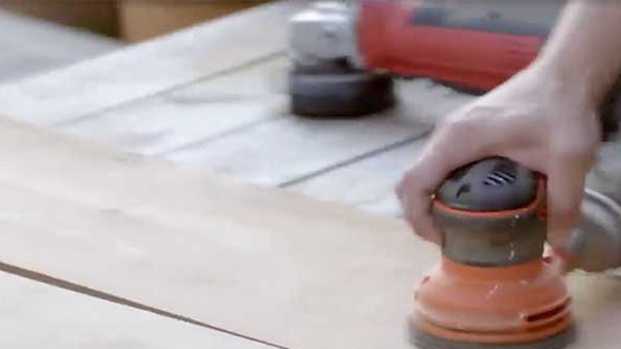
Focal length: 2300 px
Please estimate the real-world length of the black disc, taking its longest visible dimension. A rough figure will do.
Around 11 centimeters

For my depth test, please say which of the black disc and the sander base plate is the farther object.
The black disc

